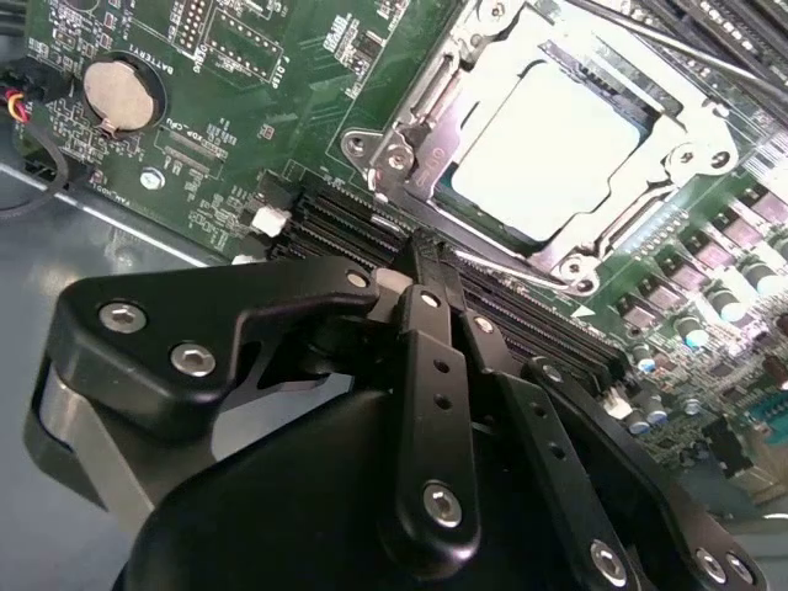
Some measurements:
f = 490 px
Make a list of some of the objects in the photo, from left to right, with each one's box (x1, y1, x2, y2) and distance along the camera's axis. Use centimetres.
1. black cable connector: [0, 57, 74, 103]; 13.4 cm
2. black RAM slot: [271, 180, 627, 388]; 16.1 cm
3. cylindrical capacitor: [624, 409, 650, 436]; 20.5 cm
4. cylindrical capacitor: [632, 345, 657, 373]; 18.3 cm
5. black RAM slot: [639, 0, 788, 126]; 12.3 cm
6. cylindrical capacitor: [643, 395, 667, 425]; 20.0 cm
7. cylindrical capacitor: [675, 316, 710, 348]; 17.5 cm
8. cylindrical capacitor: [678, 449, 696, 468]; 22.3 cm
9. cylindrical capacitor: [681, 396, 702, 416]; 20.5 cm
10. cylindrical capacitor: [692, 441, 710, 460]; 21.9 cm
11. cylindrical capacitor: [707, 289, 747, 323]; 16.7 cm
12. cylindrical capacitor: [742, 262, 784, 297]; 15.9 cm
13. cylindrical capacitor: [762, 355, 788, 390]; 18.7 cm

